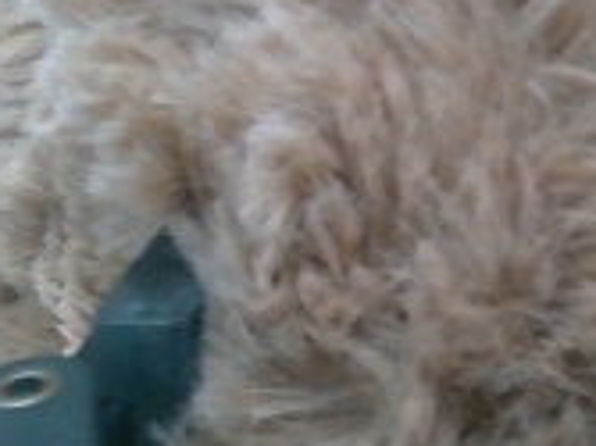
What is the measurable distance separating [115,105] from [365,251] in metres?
0.034

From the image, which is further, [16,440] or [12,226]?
[12,226]

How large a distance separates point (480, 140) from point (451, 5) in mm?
14

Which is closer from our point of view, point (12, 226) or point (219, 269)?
point (219, 269)

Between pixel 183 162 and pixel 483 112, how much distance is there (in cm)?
3.3

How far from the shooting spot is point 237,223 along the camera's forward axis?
8.2 centimetres

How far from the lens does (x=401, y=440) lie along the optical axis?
0.248 ft

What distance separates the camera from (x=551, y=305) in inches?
2.84

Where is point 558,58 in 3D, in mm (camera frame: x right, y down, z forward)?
(25, -16, 72)

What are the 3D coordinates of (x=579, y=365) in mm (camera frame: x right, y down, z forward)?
(27, 14, 72)

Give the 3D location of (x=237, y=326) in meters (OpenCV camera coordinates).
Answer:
(-0.006, 0.011, 0.082)

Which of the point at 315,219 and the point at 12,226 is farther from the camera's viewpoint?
the point at 12,226

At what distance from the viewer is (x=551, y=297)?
0.072m

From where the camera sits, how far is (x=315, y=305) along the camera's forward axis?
7.8 cm

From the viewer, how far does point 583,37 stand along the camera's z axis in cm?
7.1

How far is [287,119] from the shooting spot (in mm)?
79

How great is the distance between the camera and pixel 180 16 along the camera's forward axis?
8.8cm

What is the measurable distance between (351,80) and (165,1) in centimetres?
2.6

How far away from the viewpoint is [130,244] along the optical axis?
0.304 ft
